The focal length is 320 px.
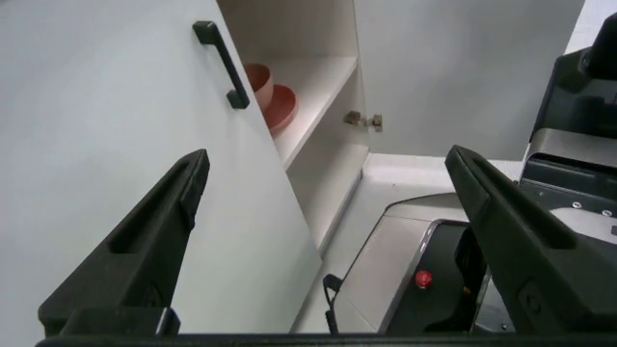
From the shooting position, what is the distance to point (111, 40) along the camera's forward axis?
0.23 metres

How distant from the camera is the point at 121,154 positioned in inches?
10.04

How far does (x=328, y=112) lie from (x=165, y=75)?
0.65m

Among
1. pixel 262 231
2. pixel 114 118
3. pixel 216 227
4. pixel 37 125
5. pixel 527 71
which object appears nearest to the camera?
pixel 37 125

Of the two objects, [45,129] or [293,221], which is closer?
[45,129]

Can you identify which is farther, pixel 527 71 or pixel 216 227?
pixel 527 71

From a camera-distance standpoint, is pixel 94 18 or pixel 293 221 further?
pixel 293 221

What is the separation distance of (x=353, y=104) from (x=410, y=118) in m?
0.15

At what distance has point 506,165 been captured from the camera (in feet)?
2.71

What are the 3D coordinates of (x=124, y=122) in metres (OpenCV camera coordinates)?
(-0.147, -0.044, 0.253)

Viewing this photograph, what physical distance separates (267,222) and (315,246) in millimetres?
228

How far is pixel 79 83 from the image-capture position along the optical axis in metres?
0.22

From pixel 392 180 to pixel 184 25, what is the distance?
0.81 metres

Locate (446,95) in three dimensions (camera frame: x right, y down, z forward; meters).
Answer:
(0.327, -0.193, 0.739)

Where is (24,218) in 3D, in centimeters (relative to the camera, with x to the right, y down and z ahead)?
(-18.6, 2.6, 20.7)

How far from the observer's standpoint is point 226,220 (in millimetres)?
386

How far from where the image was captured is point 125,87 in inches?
9.79

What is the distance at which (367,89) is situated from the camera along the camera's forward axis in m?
0.80

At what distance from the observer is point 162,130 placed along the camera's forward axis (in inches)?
11.24

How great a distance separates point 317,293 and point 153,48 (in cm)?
67.5

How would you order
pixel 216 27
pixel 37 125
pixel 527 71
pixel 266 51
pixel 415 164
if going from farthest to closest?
pixel 415 164
pixel 266 51
pixel 527 71
pixel 216 27
pixel 37 125

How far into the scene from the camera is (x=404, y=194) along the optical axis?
37.42 inches

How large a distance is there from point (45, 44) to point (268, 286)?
42.0 cm
